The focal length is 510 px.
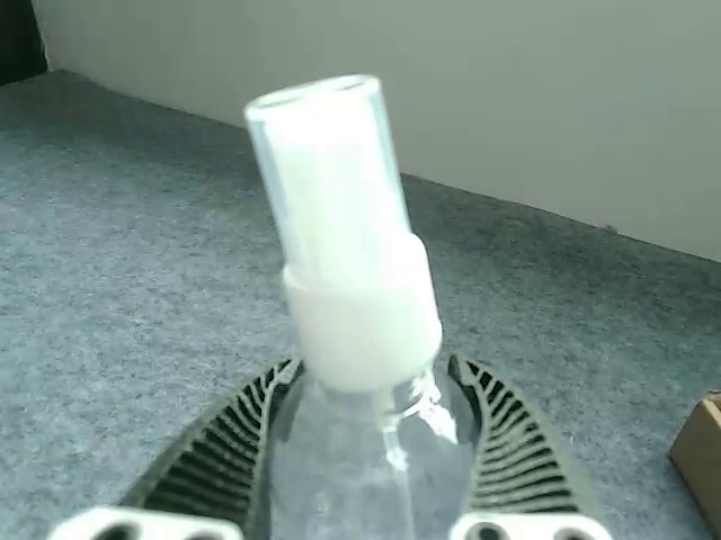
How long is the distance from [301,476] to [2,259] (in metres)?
0.342

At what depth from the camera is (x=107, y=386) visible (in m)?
0.263

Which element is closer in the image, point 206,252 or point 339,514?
point 339,514

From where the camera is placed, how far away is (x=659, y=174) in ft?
1.328

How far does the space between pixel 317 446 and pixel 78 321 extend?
25.8 centimetres

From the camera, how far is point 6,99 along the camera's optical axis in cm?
58.4

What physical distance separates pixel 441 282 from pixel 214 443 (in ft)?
0.926

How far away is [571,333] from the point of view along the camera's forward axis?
327 millimetres

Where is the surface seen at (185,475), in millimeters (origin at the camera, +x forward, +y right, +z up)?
(83, -31, -34)

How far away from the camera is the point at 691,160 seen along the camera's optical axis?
1.281ft

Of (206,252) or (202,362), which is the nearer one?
(202,362)

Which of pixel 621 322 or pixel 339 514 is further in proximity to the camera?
pixel 621 322

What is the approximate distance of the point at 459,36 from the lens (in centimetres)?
42.1

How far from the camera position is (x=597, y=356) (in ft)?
1.024

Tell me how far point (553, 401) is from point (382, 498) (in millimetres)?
212

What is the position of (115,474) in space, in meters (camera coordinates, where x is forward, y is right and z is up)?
(0.224, -0.114, -0.090)

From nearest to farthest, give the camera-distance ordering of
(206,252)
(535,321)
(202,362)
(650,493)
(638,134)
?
1. (650,493)
2. (202,362)
3. (535,321)
4. (206,252)
5. (638,134)

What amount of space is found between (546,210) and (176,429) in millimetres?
353

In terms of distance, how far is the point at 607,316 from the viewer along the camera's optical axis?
345 millimetres

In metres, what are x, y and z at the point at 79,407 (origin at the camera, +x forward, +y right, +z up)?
(0.251, -0.145, -0.068)

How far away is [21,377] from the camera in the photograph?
0.263 metres

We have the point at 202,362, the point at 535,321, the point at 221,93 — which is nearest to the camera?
the point at 202,362

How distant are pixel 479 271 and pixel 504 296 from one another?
0.030 meters
